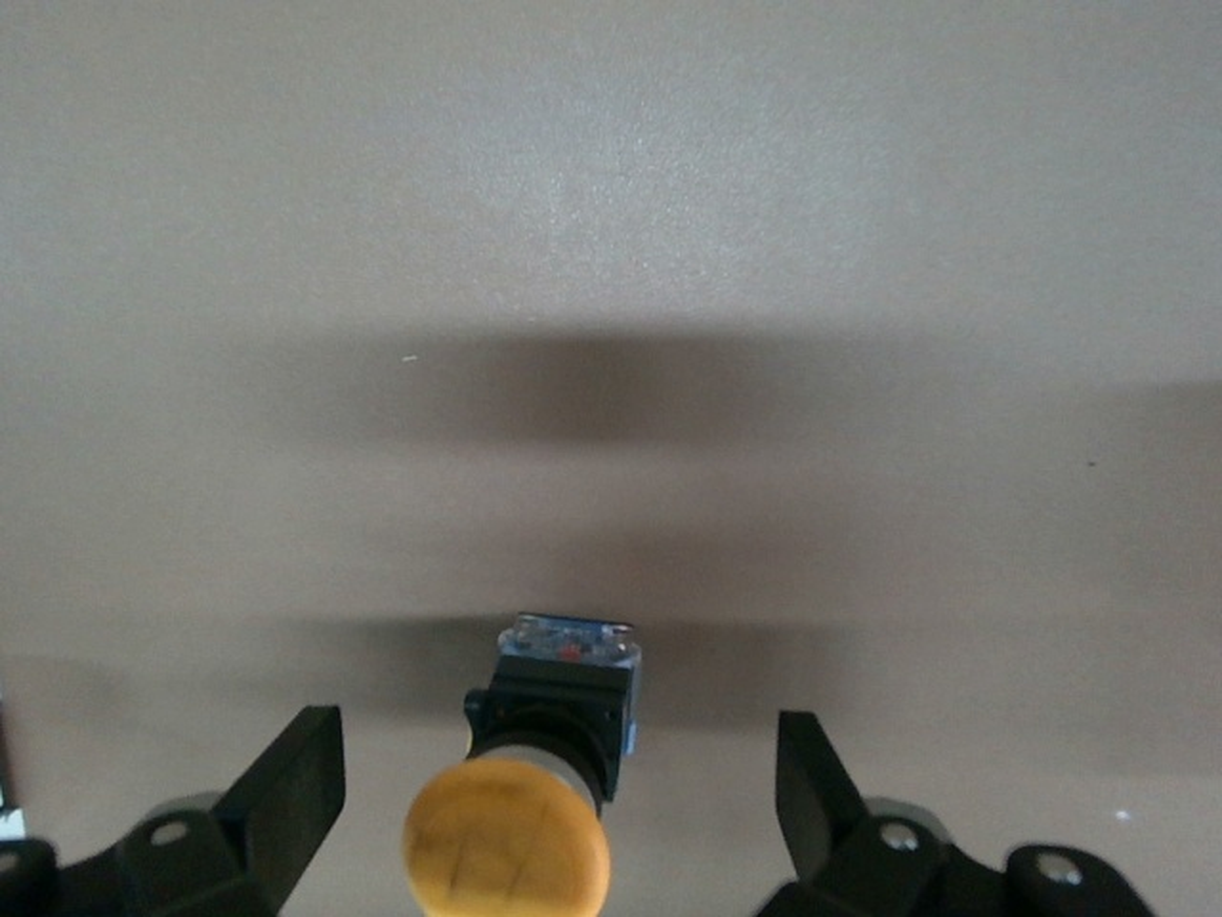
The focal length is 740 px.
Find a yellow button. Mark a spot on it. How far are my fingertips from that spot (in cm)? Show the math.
Where the fingertips would meet: at (567, 730), depth ~ 16.4 cm
Yellow button: at (514, 824), depth ~ 12.7 cm
Forward = object depth - fingertip depth = 12.7 - 16.4 = -3.7 cm
Right of the fingertips ~ -0.7 cm
Down from the fingertips ~ 0.3 cm
Total distance = sqrt(forward**2 + right**2 + down**2) = sqrt((-3.7)**2 + (-0.7)**2 + 0.3**2) = 3.8 cm
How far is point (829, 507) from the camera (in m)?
0.19
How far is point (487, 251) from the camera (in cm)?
18.3
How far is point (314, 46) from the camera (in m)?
0.17
